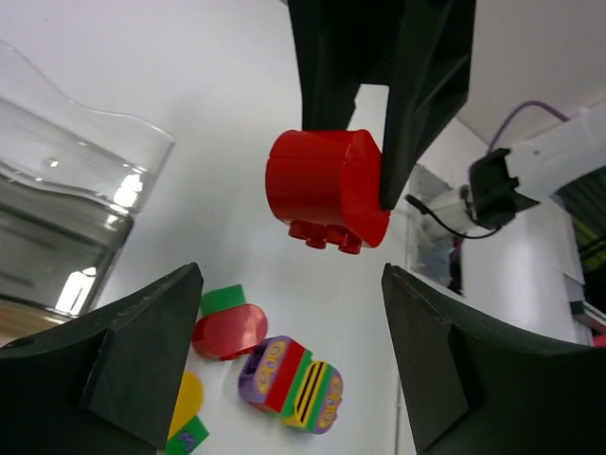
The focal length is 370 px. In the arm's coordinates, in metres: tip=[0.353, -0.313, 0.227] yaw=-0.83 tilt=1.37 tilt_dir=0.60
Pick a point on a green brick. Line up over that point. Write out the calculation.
Green brick: at (218, 300)
Spot straight below the gripper: (161, 346)
Error right in the picture ≈ 0.036 m
Error up in the picture ≈ 0.038 m
Picture right, in the arm's axes = (cos(yaw), sin(yaw)) = (cos(-0.83), sin(-0.83)) = (0.675, -0.738)
Picture up, in the arm's axes = (-sin(yaw), cos(yaw)) = (0.738, 0.675)
Move = error right · picture right + error up · picture up = 0.036 · (0.675, -0.738) + 0.038 · (0.738, 0.675) = (0.052, -0.001) m
Goal = tip + move = (0.353, -0.313) + (0.052, -0.001) = (0.405, -0.314) m
Distance to move = √(0.052² + (-0.001)²) = 0.052 m
Lined up before the move (within 0.02 m)? 0.052 ≥ 0.02, so no
